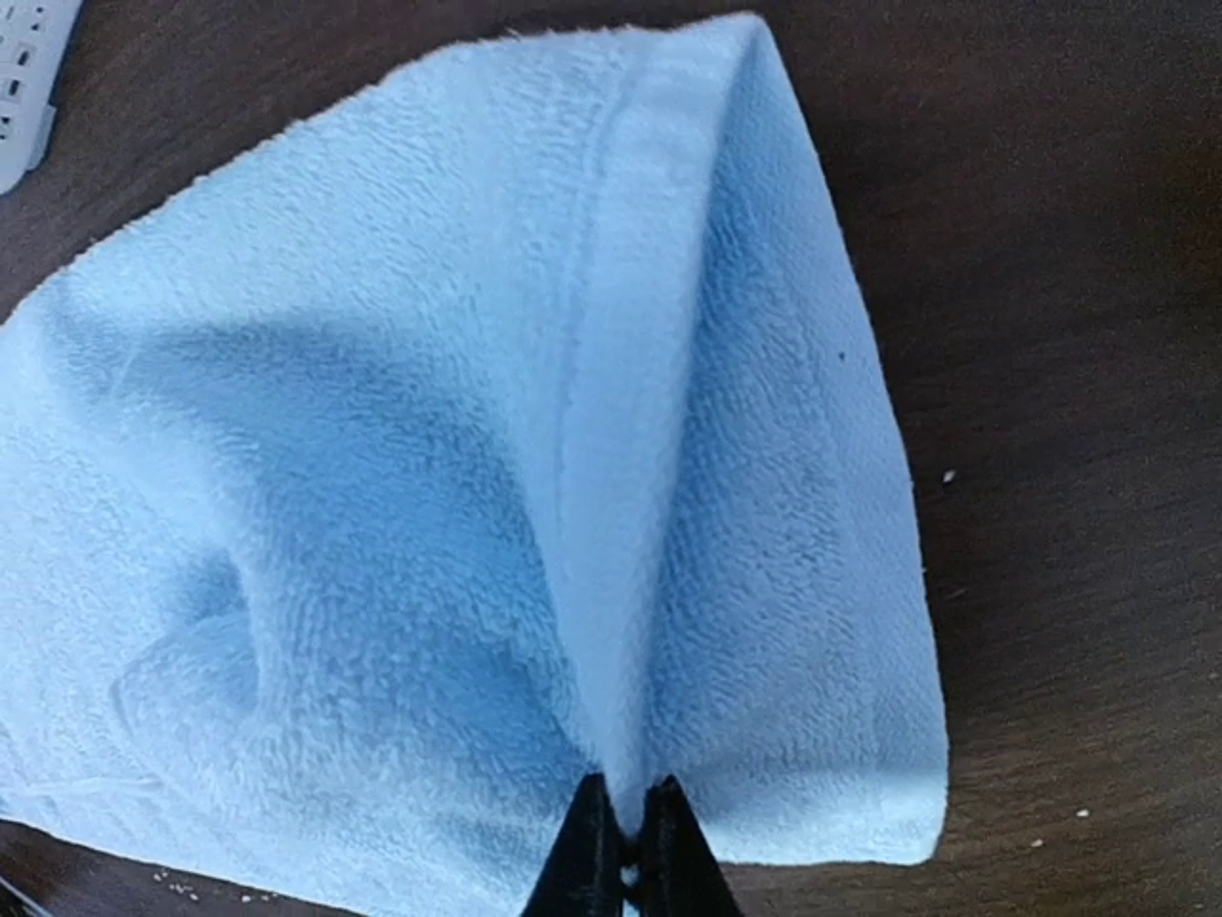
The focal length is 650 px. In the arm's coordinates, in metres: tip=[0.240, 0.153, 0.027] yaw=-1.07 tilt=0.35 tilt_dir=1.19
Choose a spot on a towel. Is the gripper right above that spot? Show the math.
Towel: at (455, 469)
Where the gripper would land: (656, 733)
Offset right in the picture ≈ -0.030 m
Offset up in the picture ≈ 0.051 m
Picture right, in the arm's axes = (cos(yaw), sin(yaw)) = (cos(-1.07), sin(-1.07)) = (0.480, -0.877)
Picture up, in the arm's axes = (-sin(yaw), cos(yaw)) = (0.877, 0.480)
Move = offset right × picture right + offset up × picture up = -0.030 × (0.480, -0.877) + 0.051 × (0.877, 0.480) = (0.030, 0.051) m
Goal = tip + move = (0.240, 0.153) + (0.030, 0.051) = (0.270, 0.204) m
Distance to move = √(0.030² + 0.051²) = 0.059 m
Lined up (within 0.02 m)? 0.059 ≥ 0.02, so no
